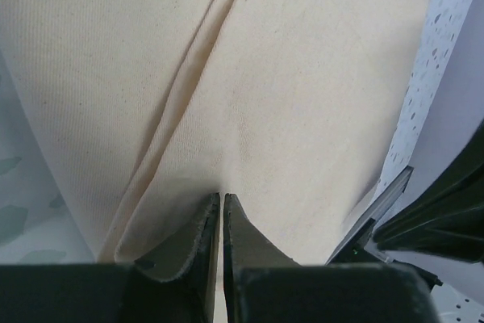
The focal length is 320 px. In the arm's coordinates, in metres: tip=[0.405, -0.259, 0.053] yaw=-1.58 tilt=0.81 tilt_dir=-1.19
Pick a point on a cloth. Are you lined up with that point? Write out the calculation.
Cloth: pixel (180, 75)
Where the gripper would land if lowered vertically: (204, 183)
Error right in the image ≈ -0.002 m
Error up in the image ≈ 0.054 m
Image right, in the arm's axes = (cos(yaw), sin(yaw)) = (cos(-1.58), sin(-1.58)) = (-0.009, -1.000)
Image up, in the arm's axes = (-sin(yaw), cos(yaw)) = (1.000, -0.009)
Move = error right × image right + error up × image up = -0.002 × (-0.009, -1.000) + 0.054 × (1.000, -0.009) = (0.054, 0.002) m
Goal = tip + move = (0.405, -0.259) + (0.054, 0.002) = (0.459, -0.257) m
Length of the move = √(0.054² + 0.002²) = 0.054 m
Lined up (within 0.02 m)? 0.054 ≥ 0.02, so no
